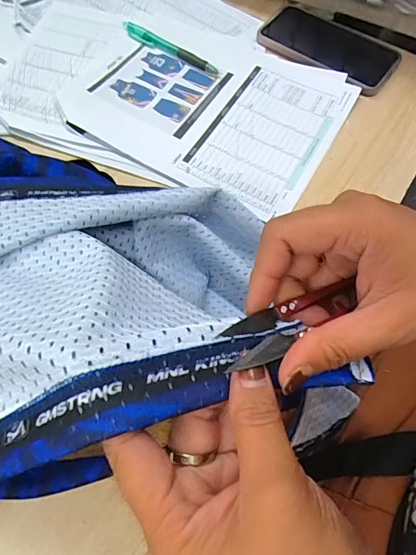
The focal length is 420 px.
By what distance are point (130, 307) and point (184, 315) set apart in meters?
0.047

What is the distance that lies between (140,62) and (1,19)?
187 mm

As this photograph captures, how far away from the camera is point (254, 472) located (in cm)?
15.1

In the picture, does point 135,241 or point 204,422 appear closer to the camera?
point 204,422

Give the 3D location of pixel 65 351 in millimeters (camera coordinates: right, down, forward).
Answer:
(-57, 29, 170)

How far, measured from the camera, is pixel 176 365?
175 mm

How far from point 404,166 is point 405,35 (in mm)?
187

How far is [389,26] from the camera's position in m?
0.487

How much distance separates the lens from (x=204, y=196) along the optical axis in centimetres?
32.7

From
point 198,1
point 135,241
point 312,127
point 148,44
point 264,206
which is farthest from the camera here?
point 198,1

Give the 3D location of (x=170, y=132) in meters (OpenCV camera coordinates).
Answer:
(-0.040, -0.154, 0.437)

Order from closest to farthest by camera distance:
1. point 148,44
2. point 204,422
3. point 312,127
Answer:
point 204,422, point 312,127, point 148,44

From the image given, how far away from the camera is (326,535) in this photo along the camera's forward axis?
0.470 ft

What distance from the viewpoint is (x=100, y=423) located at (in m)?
0.158

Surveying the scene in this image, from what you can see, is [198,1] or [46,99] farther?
[198,1]

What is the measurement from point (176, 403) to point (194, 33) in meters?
0.504

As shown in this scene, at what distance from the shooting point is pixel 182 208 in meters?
0.321

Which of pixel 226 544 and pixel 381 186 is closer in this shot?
pixel 226 544

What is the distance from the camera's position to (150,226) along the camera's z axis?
1.054 ft

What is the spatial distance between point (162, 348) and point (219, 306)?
0.618ft

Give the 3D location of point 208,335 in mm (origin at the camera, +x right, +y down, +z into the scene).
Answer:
(0, 25, 181)

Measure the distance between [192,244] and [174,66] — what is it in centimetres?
26.0

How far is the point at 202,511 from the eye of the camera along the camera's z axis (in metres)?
0.157
